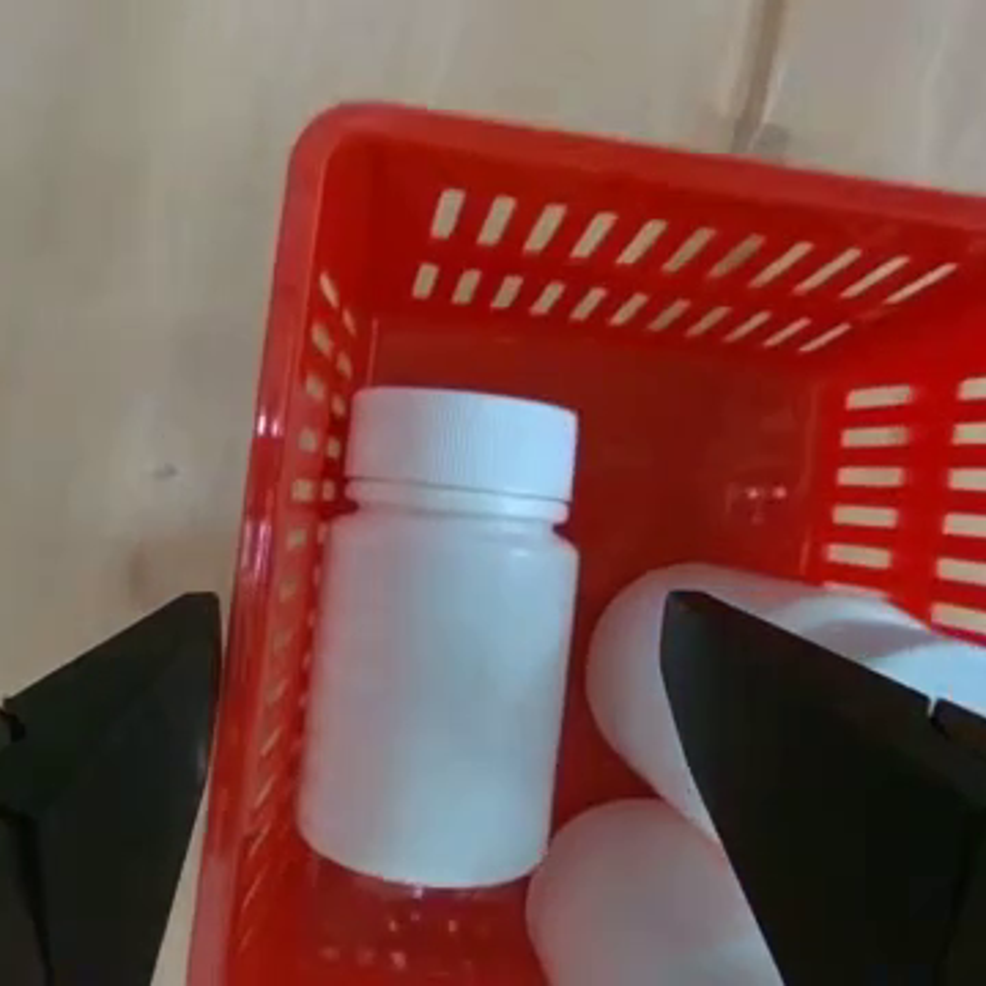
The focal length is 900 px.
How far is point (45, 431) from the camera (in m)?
0.16
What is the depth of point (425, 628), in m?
0.13
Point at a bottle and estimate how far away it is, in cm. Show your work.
Location: (447, 565)
Opposite edges: (417, 886), (466, 393)
Apparent span = √((466 - 417)² + (886 - 393)²) = 495 px
True span ≈ 7.0 cm
Distance = focal length × true span / apparent span = 900 × 7.0 / 495 = 12.7 cm
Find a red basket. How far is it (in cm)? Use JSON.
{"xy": [842, 354], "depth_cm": 16.1}
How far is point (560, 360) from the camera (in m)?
0.17
